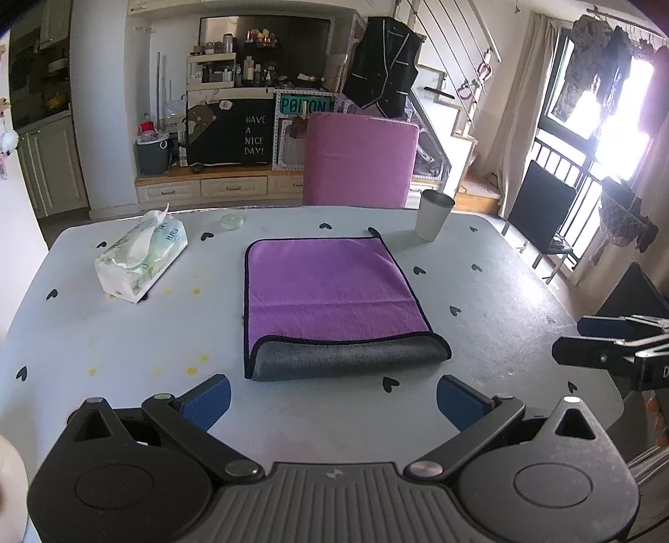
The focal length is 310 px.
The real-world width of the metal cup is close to 6.6 centimeters.
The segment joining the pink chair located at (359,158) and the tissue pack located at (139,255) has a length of 174.7 centimeters.
